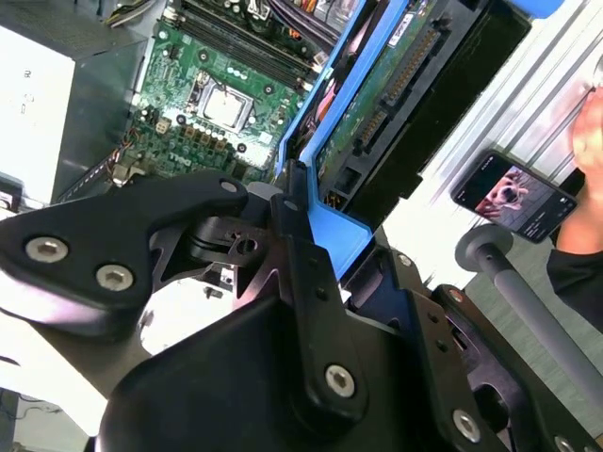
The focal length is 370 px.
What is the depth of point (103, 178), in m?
0.42
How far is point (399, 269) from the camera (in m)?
0.12
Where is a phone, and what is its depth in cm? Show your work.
Position in the image: (499, 188)
Edge pixels: (499, 225), (530, 171)
Apparent size = sqrt((530 - 499)^2 + (225 - 171)^2) = 62 px
Real size ≈ 7.9 cm
Depth = focal length * real size / apparent size = 370 * 7.9 / 62 = 47.1 cm
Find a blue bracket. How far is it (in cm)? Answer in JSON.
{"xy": [337, 233], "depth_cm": 13.3}
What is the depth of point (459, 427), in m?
0.07
